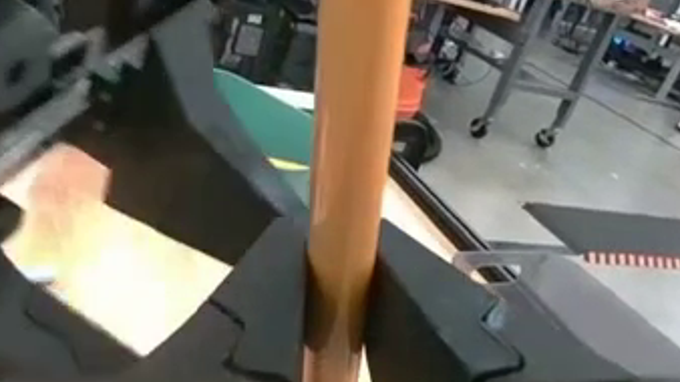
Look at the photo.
[INFO] pixel 421,370 compared to pixel 668,131, nearer: Pixel 421,370.
[INFO] measured depth of pixel 393,57: 7 cm.
[INFO] nearer the camera, pixel 129,33 or pixel 499,216: Pixel 129,33.
[INFO] pixel 33,79 camera distance: 13 cm.
[INFO] distance pixel 393,57 to pixel 421,370: 3 cm.
[INFO] pixel 236,49 depth: 311 cm.
